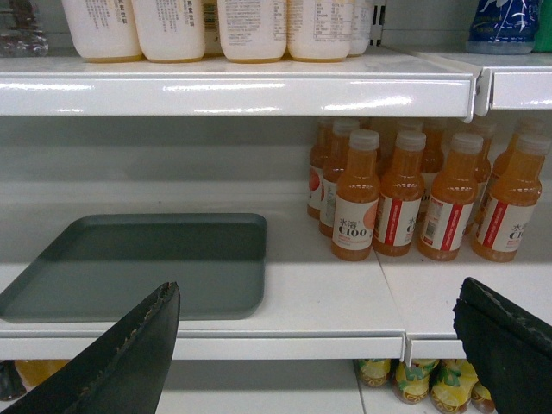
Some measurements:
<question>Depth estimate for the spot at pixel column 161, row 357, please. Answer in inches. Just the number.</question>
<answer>3.5</answer>
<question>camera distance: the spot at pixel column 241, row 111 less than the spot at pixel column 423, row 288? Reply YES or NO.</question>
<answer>YES.</answer>
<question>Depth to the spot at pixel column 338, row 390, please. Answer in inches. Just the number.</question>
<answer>25.2</answer>
